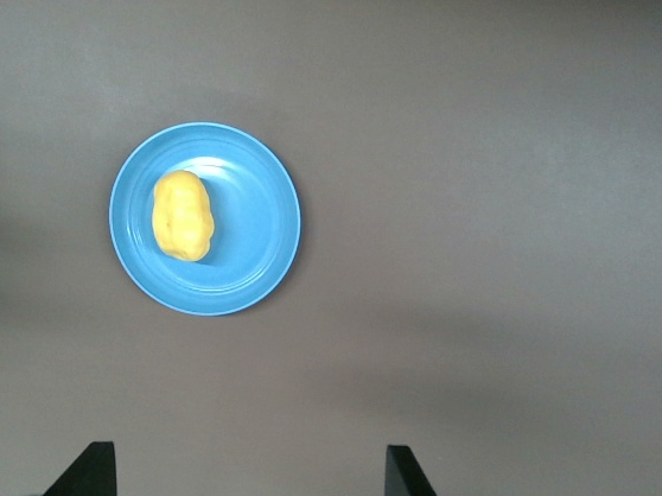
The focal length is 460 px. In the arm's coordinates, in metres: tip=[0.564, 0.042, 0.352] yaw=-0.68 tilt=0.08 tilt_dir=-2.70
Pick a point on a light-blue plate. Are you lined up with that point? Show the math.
Light-blue plate: pixel (249, 186)
Going straight down, the gripper lands at: (283, 282)
Gap right in the image ≈ -0.034 m
Gap up in the image ≈ 0.102 m
Image right, in the arm's axes = (cos(yaw), sin(yaw)) = (cos(-0.68), sin(-0.68)) = (0.778, -0.629)
Image up, in the arm's axes = (-sin(yaw), cos(yaw)) = (0.629, 0.778)
Move = gap right * image right + gap up * image up = -0.034 * (0.778, -0.629) + 0.102 * (0.629, 0.778) = (0.038, 0.101) m
Goal = tip + move = (0.564, 0.042) + (0.038, 0.101) = (0.602, 0.143) m
Length of the move = sqrt(0.038^2 + 0.101^2) = 0.108 m
Lined up (within 0.02 m)? 0.108 >= 0.02, so no
